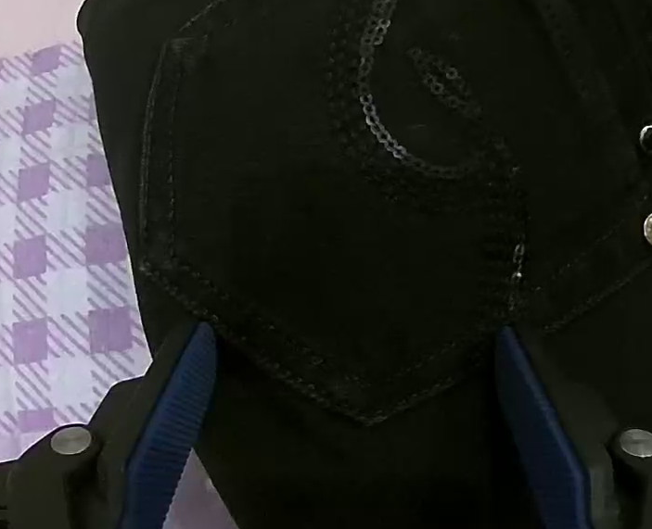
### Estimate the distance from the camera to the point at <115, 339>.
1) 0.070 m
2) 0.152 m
2

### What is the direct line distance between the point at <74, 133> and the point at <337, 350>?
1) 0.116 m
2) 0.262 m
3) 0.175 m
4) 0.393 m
1

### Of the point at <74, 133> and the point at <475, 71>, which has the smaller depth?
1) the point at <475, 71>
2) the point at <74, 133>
1

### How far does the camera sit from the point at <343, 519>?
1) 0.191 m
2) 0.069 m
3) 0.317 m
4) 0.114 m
4

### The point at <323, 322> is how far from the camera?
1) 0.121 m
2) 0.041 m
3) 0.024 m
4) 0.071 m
1

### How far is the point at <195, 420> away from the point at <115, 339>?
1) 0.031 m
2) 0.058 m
2

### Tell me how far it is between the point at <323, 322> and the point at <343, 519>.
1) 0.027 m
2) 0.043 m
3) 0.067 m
2

